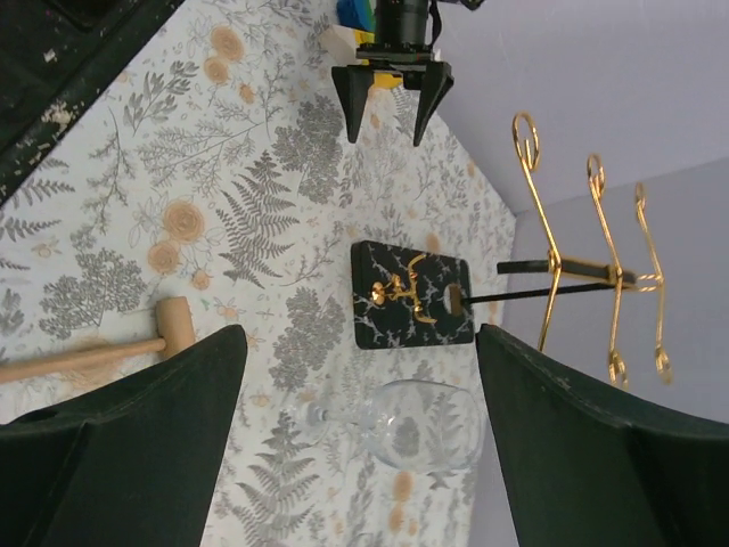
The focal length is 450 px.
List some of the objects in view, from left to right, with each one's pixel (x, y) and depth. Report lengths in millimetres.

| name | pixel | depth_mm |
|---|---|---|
| wooden mallet | [175, 331] | 375 |
| gold hook rack | [394, 290] | 602 |
| black box with gold hooks | [401, 295] | 610 |
| wooden mallet | [457, 302] | 716 |

